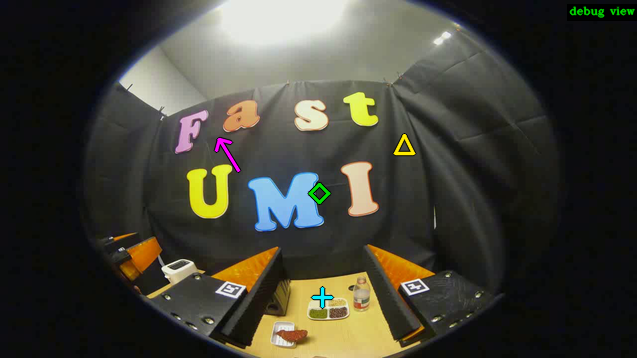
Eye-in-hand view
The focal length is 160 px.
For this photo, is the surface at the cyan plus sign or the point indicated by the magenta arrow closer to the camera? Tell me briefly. The surface at the cyan plus sign sits closer.
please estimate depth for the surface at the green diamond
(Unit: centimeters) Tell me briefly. It's roughly 74.0 cm from the lens.
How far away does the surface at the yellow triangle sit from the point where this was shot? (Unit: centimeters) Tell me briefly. The surface at the yellow triangle sits about 76.1 cm away.
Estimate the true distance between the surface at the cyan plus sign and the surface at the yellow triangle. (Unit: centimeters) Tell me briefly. About 95.4 cm.
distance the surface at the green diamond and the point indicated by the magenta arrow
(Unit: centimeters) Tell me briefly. Approximately 63.9 cm.
